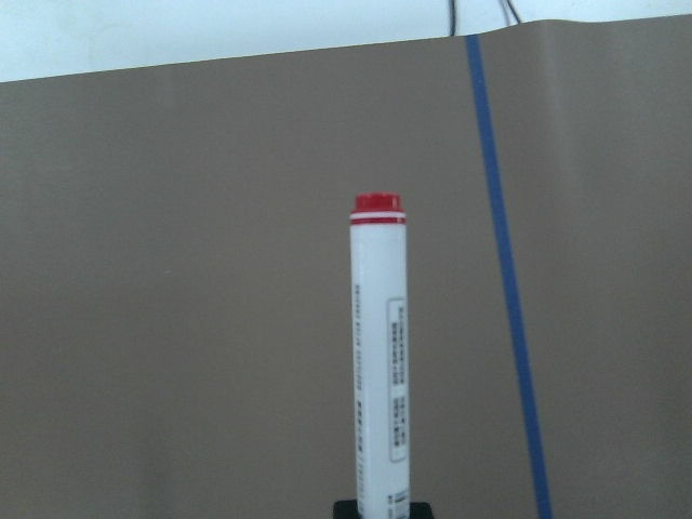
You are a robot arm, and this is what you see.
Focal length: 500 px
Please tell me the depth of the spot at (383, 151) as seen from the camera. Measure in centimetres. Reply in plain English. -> 39.0cm.
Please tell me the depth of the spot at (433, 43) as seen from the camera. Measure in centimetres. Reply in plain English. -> 40.0cm.
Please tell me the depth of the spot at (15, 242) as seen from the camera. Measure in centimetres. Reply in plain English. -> 40.0cm.
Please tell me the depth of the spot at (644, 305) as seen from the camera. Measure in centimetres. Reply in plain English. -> 37.4cm.
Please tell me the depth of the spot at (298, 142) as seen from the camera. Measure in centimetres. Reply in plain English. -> 39.3cm.
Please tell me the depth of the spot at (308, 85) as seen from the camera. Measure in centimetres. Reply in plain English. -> 39.8cm.
